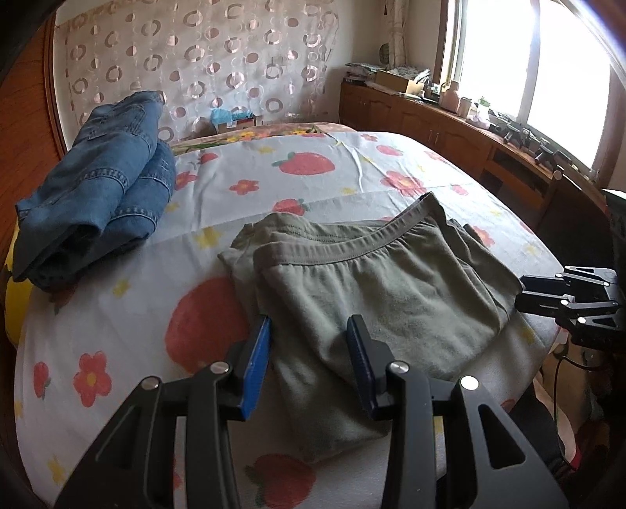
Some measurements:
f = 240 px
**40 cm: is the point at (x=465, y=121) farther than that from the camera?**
Yes.

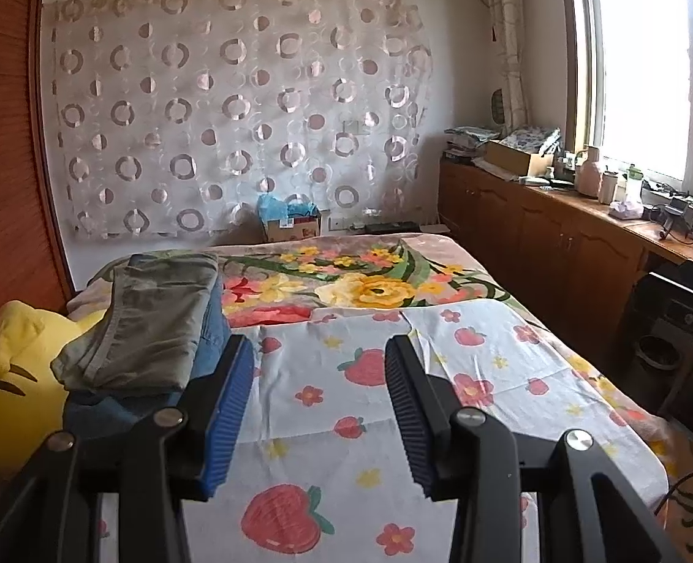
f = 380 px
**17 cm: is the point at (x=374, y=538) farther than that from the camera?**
Yes.

